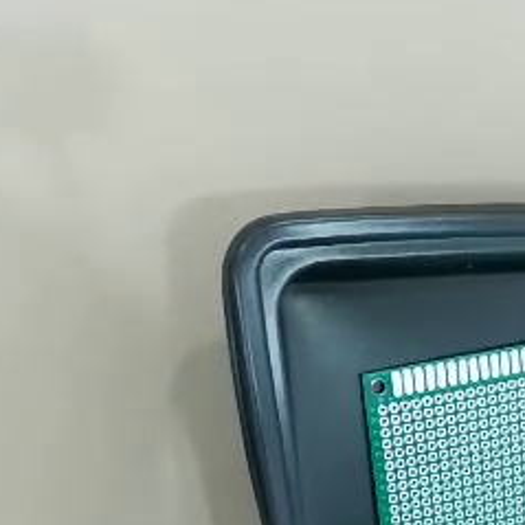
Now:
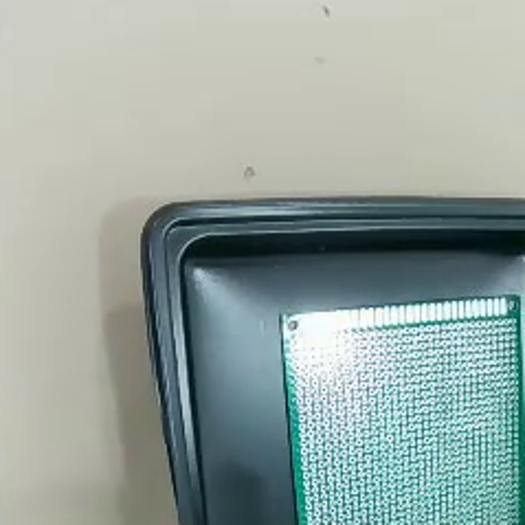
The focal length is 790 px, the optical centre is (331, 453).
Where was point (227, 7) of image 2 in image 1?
out of view
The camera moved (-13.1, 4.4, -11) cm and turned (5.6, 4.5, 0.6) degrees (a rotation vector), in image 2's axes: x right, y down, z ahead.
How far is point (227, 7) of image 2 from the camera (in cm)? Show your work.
Same point in image 1: out of view, so can't triangulate
Estimated depth ≈ 20.2 cm
